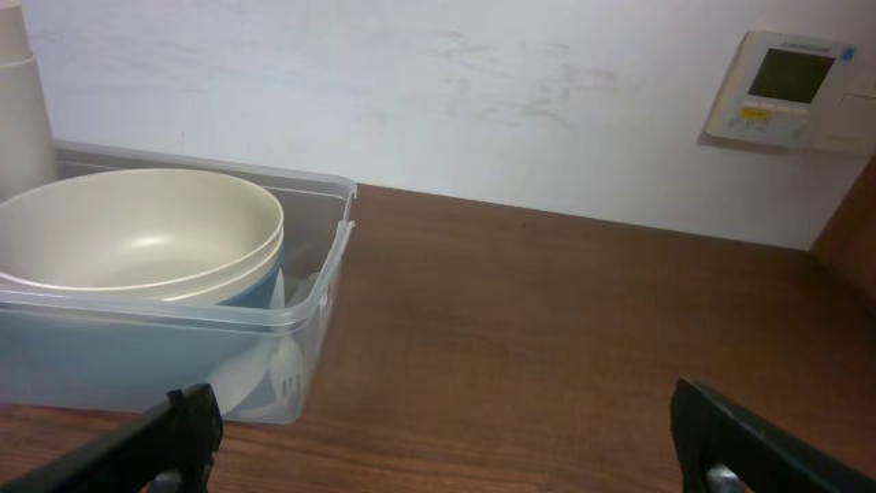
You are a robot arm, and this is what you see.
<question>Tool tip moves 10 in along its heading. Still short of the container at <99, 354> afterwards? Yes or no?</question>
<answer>no</answer>
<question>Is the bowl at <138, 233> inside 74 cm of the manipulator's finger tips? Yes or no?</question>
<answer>yes</answer>
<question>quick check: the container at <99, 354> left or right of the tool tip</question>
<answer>left</answer>
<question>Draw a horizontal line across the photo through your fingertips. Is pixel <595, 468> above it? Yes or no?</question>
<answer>no</answer>
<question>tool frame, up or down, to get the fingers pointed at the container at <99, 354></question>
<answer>down</answer>
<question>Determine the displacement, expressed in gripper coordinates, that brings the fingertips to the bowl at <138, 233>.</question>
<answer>left: 9.3 in / down: 2.6 in / forward: 9.8 in</answer>
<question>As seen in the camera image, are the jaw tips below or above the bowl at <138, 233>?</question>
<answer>below</answer>
